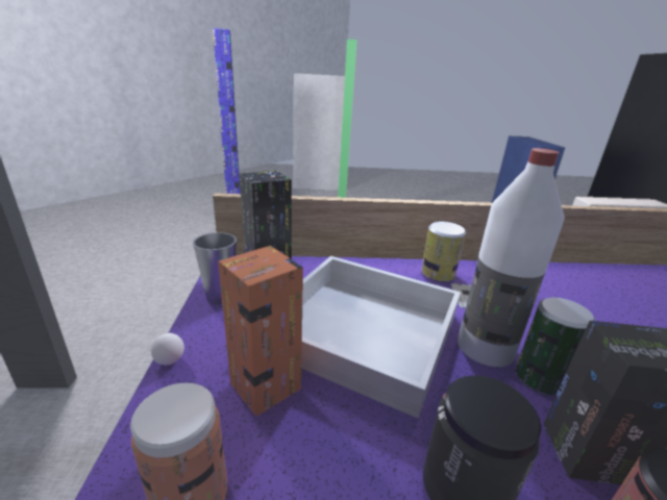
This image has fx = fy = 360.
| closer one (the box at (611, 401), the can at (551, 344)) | box |
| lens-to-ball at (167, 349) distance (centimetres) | 49 |
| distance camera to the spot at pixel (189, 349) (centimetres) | 54 |
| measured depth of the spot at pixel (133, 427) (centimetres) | 29 |
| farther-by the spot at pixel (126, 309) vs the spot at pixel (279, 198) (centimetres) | 114 |
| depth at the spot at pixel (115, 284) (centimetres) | 199 |
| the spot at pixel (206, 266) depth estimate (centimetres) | 61 |
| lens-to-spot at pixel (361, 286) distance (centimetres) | 72 |
